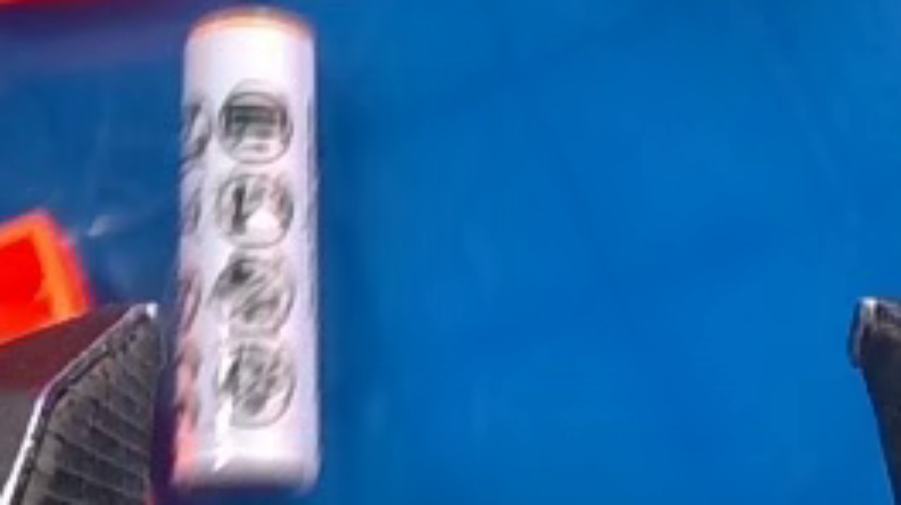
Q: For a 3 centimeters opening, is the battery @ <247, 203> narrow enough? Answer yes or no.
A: yes
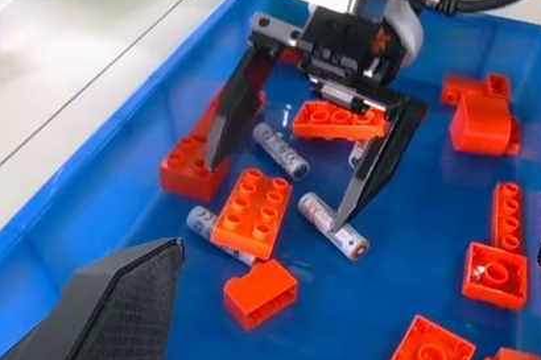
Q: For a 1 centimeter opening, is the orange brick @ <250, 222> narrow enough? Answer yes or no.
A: no
